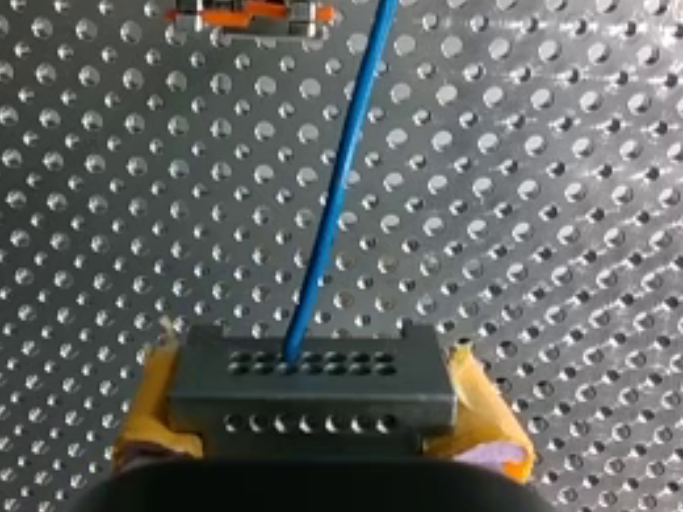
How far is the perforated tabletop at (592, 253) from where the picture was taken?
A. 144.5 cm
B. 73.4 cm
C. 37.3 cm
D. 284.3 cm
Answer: C
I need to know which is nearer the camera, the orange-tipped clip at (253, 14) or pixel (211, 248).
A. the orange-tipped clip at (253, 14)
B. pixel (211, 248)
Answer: A
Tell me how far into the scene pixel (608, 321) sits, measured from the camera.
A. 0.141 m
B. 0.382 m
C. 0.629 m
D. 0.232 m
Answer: B
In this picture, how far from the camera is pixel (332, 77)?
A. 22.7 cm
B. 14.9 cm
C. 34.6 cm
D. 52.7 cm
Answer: C
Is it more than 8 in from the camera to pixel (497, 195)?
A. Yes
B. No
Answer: A
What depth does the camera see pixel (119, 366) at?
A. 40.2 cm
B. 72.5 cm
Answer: A
